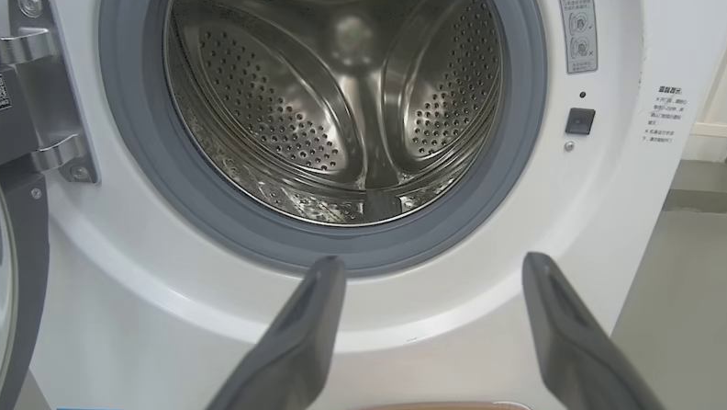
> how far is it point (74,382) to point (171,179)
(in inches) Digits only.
10.3
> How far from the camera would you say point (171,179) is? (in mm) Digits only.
403
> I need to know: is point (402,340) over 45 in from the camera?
No
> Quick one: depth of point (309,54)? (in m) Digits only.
0.717
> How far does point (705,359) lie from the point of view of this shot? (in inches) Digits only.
28.7
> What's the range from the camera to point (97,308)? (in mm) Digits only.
443
